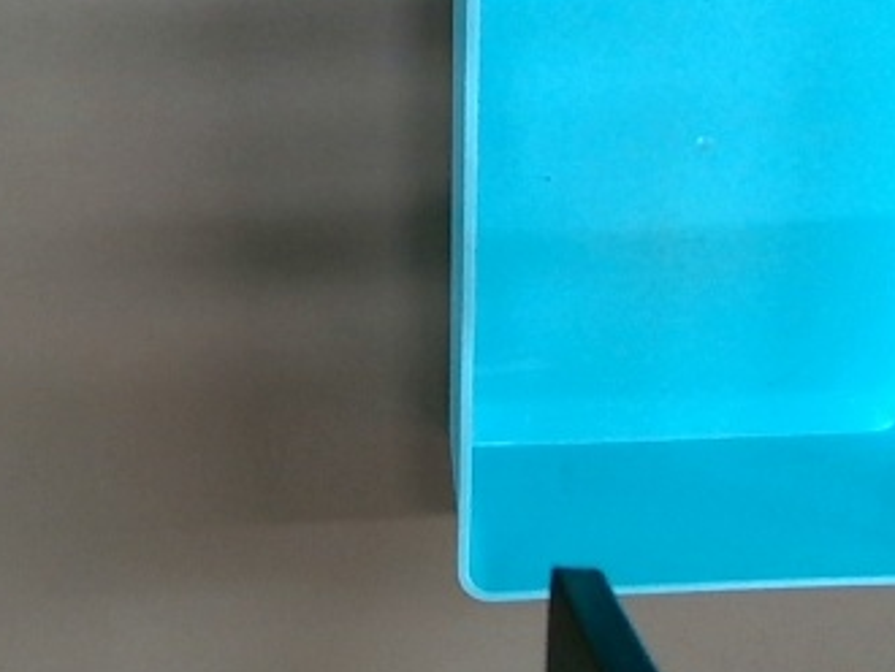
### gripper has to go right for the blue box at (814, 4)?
yes

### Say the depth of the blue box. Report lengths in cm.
44.4

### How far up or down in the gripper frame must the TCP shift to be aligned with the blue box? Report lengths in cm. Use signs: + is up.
+11.5

